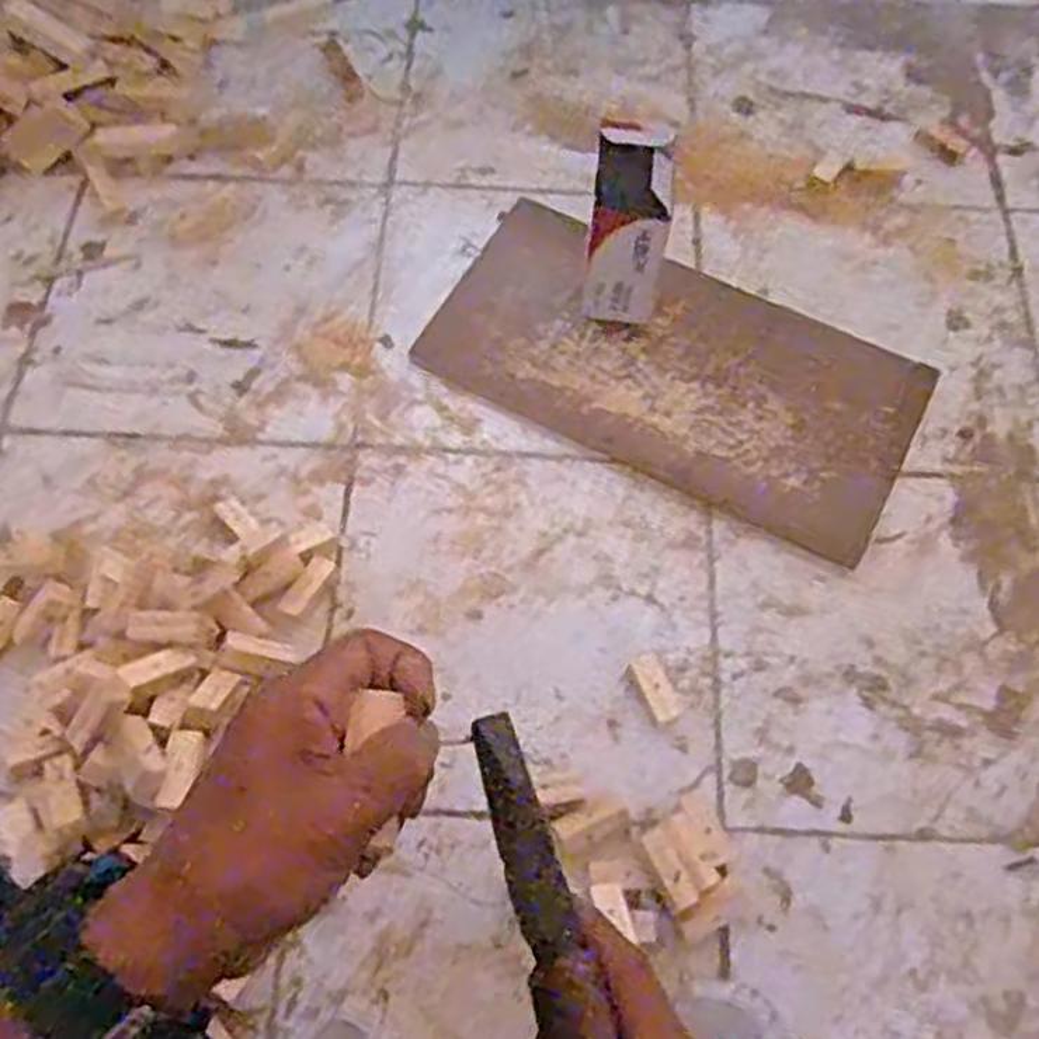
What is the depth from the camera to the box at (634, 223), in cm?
82.5
